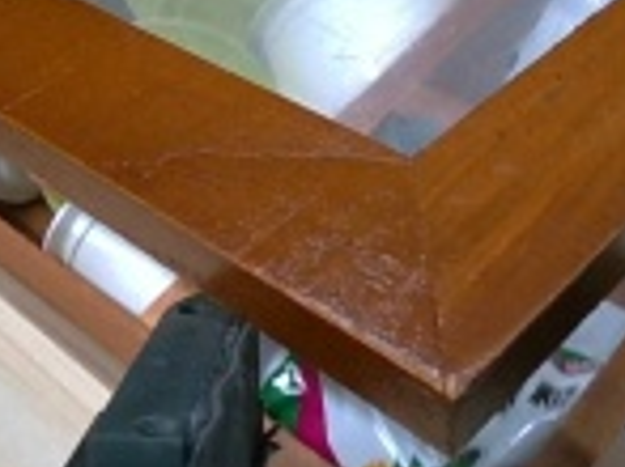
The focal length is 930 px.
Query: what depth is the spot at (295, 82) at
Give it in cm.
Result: Close to 17.1 cm.
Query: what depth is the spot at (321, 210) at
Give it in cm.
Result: Close to 8.5 cm.
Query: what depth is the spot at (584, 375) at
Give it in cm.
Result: Close to 13.3 cm.
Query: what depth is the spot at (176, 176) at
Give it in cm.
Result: Close to 9.1 cm.
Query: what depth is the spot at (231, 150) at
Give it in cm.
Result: Close to 9.3 cm.
